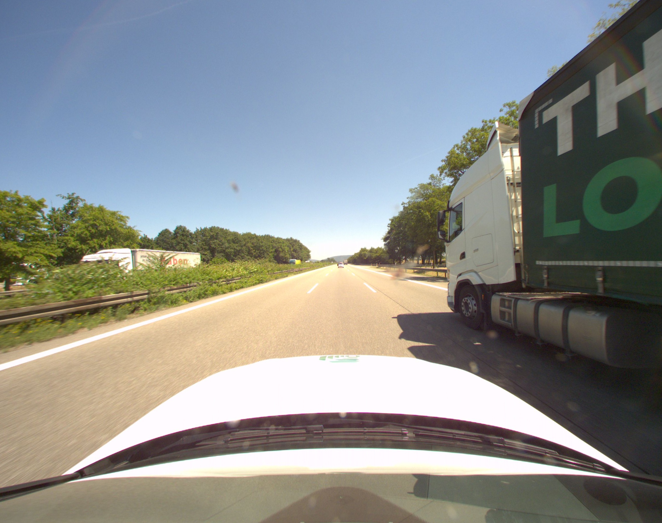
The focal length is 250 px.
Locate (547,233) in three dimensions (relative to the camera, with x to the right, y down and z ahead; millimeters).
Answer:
(2999, -380, 3409)

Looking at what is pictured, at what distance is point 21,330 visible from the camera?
210 inches

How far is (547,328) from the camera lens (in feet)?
11.7

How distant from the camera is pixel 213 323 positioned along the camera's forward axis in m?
6.56

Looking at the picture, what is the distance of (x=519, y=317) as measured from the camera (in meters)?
4.03

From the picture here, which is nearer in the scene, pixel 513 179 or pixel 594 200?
pixel 594 200

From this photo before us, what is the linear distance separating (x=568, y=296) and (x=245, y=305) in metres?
9.05

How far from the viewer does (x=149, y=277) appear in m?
9.49

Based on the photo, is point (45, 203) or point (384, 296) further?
point (45, 203)

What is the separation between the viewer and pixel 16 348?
494 cm

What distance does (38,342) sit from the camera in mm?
5381

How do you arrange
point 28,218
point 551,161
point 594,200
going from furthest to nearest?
point 28,218, point 551,161, point 594,200

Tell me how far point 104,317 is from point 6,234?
3273cm

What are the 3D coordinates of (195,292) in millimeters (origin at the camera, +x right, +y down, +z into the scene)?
(-5917, 1352, 11072)

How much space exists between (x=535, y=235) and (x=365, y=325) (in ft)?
12.2

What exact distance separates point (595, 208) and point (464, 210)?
2.78m

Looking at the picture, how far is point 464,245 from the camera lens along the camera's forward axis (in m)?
5.76

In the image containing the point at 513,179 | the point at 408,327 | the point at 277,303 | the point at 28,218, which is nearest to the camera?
the point at 513,179

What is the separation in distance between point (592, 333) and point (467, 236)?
3.13 metres

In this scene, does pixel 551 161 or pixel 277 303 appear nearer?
pixel 551 161

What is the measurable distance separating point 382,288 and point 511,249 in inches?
412

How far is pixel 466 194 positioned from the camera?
5.71m

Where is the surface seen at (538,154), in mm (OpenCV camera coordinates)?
(2989, -1522, 3536)
